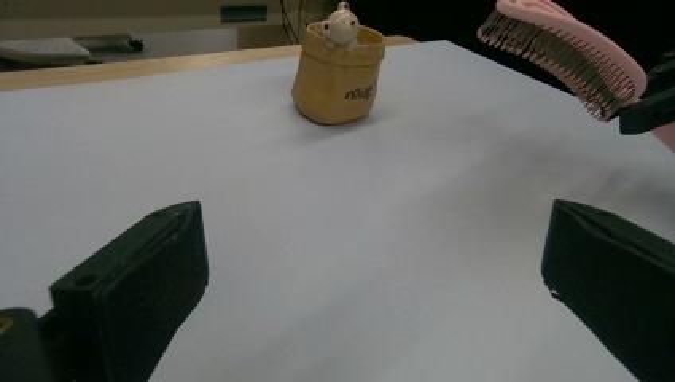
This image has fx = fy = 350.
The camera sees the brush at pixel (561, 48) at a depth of 22.9 cm.
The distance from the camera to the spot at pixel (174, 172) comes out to 25.2 cm.
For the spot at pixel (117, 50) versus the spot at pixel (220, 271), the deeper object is the spot at pixel (117, 50).
